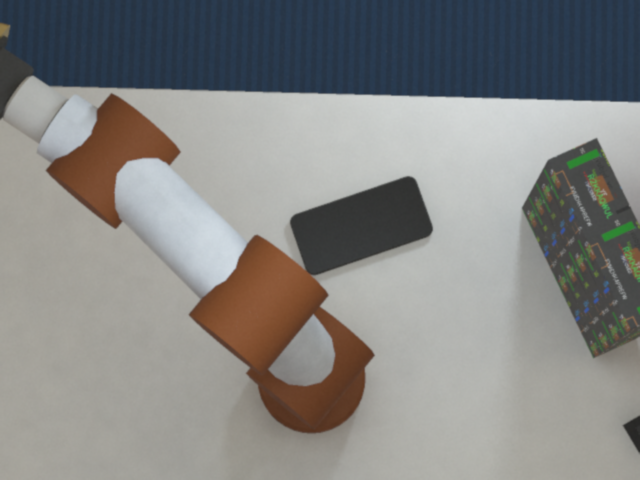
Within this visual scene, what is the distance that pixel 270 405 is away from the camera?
239.7 cm

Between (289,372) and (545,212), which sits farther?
(545,212)

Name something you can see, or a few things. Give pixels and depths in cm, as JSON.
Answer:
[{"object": "box", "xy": [589, 244], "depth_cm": 215.9}]

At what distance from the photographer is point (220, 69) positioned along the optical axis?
3214 mm

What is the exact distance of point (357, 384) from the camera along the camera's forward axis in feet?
7.875

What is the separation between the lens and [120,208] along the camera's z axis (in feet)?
6.909

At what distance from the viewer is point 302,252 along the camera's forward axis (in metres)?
2.451

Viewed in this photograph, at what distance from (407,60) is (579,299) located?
0.940 metres

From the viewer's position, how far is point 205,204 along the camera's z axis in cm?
209.6

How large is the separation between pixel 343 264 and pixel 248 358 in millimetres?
448

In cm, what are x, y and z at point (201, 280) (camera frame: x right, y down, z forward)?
(-11.7, 4.0, 205.7)

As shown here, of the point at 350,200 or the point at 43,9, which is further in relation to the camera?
the point at 43,9

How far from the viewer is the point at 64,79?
321.2 cm

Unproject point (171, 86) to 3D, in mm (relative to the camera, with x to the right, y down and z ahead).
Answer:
(-229, -237, 3210)

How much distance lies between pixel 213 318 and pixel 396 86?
1247 millimetres

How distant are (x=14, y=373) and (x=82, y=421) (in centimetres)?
9.8

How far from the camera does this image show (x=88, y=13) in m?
3.228

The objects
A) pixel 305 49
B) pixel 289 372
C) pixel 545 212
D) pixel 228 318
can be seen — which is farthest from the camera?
pixel 305 49
